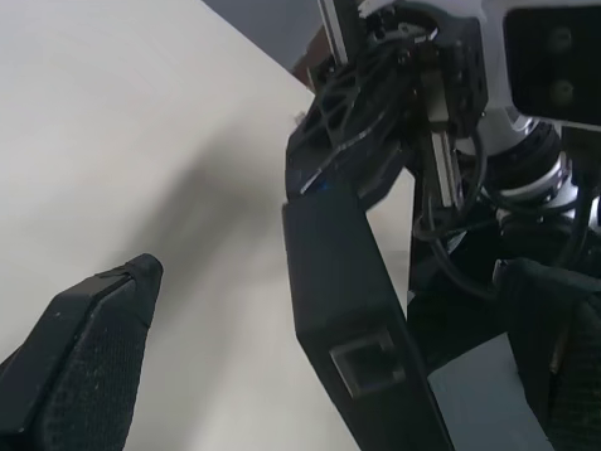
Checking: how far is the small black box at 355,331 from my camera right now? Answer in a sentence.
It's roughly 3.2 in from the lens.

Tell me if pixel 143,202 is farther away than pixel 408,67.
Yes

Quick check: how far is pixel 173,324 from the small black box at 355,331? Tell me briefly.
About 6.8 in, straight-line.

